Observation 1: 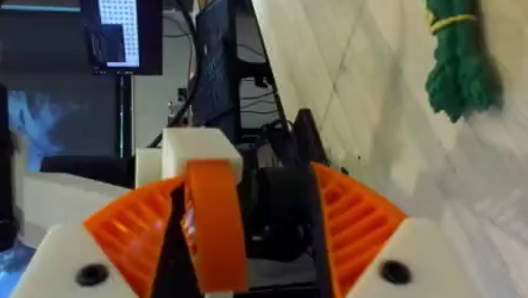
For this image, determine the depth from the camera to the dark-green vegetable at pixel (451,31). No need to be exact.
around 26 cm
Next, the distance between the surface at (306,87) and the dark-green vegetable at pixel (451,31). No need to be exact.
around 26 cm
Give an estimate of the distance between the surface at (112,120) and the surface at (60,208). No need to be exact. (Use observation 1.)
around 231 cm
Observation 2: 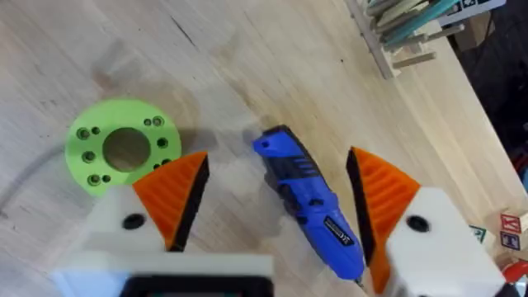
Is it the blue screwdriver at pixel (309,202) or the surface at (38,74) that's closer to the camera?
the surface at (38,74)
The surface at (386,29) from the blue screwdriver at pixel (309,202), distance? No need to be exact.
around 23 cm
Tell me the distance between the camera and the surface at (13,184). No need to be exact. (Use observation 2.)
around 24 cm
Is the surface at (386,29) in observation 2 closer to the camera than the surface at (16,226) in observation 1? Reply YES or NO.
NO
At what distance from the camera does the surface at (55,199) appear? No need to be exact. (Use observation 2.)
around 25 cm
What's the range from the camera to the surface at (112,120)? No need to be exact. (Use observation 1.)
around 246 cm
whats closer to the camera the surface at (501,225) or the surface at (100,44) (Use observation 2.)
the surface at (100,44)
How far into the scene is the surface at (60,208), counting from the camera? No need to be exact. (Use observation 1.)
around 28 cm
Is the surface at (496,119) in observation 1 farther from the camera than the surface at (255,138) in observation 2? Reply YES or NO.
NO
